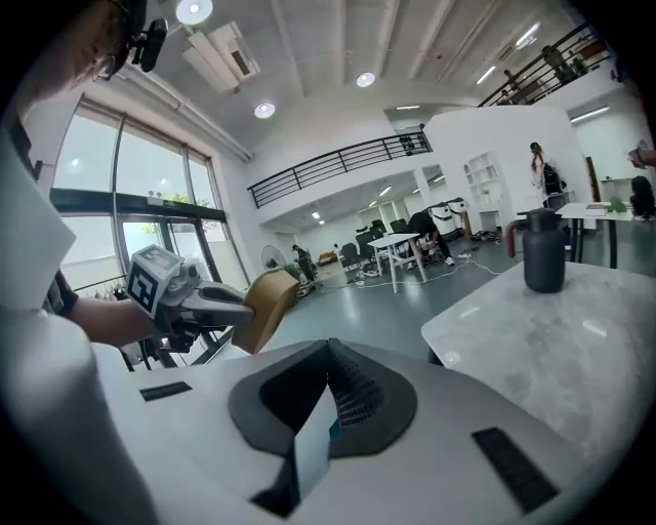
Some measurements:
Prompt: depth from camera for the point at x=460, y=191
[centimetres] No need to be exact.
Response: Around 336 cm.

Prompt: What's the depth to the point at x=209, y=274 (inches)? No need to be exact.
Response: Around 99 in.

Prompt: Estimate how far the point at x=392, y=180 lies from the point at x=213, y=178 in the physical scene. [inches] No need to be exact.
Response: Around 211 in.

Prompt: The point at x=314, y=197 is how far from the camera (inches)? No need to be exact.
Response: Around 168 in.

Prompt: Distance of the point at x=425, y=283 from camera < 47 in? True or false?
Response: False.

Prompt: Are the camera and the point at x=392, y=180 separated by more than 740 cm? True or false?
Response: False.

